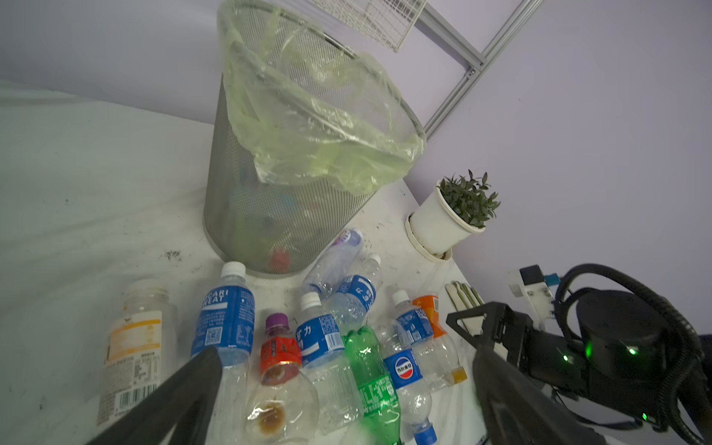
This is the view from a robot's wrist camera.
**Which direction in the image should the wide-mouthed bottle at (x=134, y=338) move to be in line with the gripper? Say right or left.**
right

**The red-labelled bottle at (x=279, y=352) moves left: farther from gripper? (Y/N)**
Y

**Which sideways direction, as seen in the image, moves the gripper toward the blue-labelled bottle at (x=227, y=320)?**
left

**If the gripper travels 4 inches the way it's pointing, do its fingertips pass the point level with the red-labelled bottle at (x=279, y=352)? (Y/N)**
N

